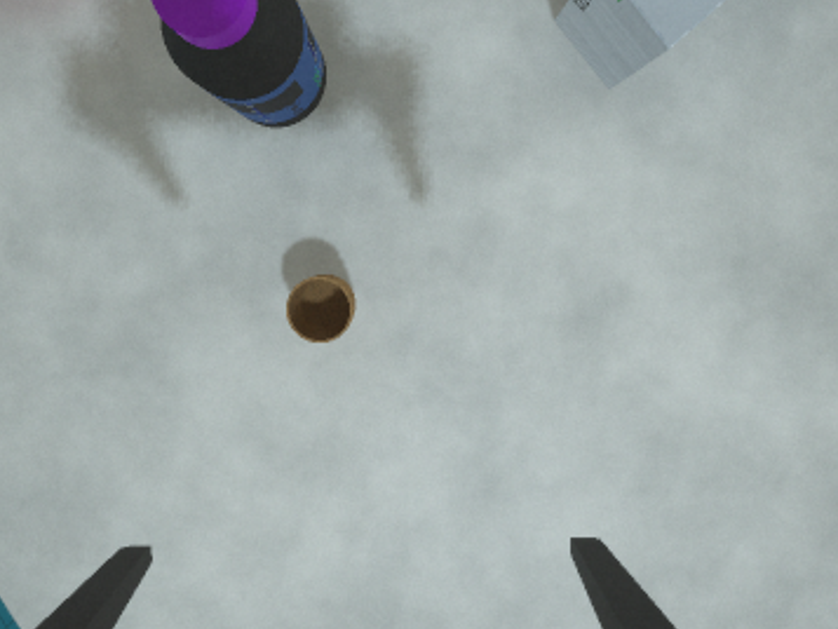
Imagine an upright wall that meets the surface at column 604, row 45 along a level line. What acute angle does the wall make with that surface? ~0 deg
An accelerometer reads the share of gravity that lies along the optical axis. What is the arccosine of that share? ~8 deg
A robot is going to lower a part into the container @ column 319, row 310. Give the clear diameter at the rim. ~3 centimeters
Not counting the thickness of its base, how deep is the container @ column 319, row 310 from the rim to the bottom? ~3 centimeters
